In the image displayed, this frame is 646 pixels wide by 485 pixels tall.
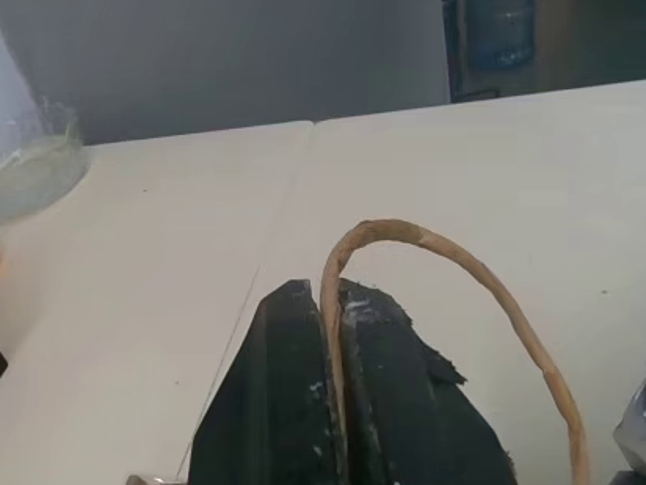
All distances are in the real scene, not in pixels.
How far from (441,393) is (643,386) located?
126mm

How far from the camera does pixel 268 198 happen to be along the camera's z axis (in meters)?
0.539

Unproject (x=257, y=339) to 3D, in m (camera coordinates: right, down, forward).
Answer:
(-0.008, 0.012, 0.076)

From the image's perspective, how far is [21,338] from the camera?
1.424 ft

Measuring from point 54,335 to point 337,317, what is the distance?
1.331 feet

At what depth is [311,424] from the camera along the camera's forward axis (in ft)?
0.205

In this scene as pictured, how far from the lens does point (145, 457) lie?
32.8cm

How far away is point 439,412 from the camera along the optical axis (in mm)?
66

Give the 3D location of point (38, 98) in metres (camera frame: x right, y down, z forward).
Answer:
(-0.366, -0.186, 0.766)

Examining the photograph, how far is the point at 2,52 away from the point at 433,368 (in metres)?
0.808

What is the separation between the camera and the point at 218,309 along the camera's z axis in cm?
42.1

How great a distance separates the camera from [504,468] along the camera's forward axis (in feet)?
0.206

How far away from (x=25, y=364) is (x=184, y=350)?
11.7 cm

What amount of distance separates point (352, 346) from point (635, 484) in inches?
5.08

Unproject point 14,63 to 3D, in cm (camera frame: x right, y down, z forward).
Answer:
(-38.6, -22.5, 74.3)

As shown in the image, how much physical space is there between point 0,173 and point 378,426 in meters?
0.615

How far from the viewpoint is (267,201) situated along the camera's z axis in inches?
20.99

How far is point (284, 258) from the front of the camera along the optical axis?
18.02 inches
